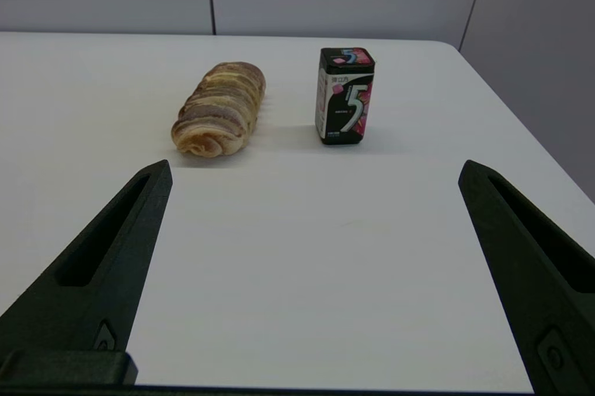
The camera's distance to the bread comes out to 13 inches.
